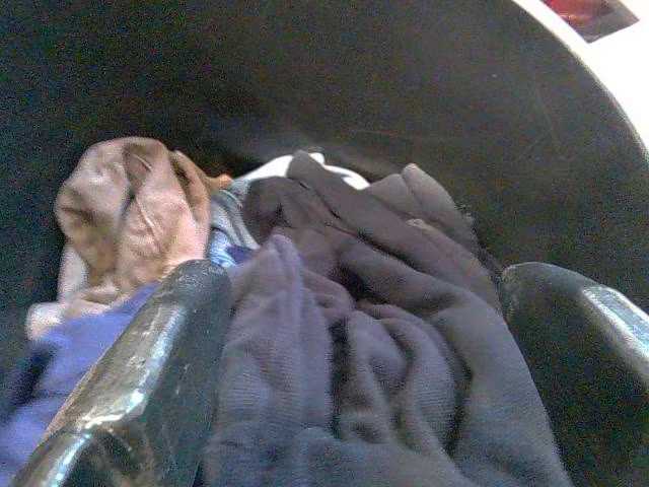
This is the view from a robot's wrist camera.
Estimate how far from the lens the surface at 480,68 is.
19.5 cm
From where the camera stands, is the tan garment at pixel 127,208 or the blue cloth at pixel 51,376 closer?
The blue cloth
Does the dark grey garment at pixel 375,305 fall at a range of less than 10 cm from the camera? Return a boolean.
False
